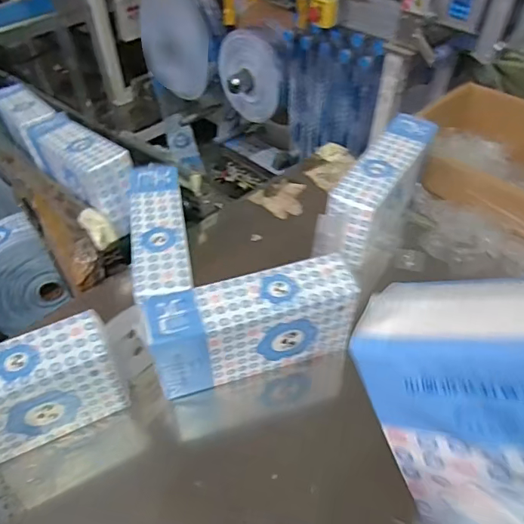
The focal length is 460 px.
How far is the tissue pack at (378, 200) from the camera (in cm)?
93.5
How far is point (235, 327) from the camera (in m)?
0.700
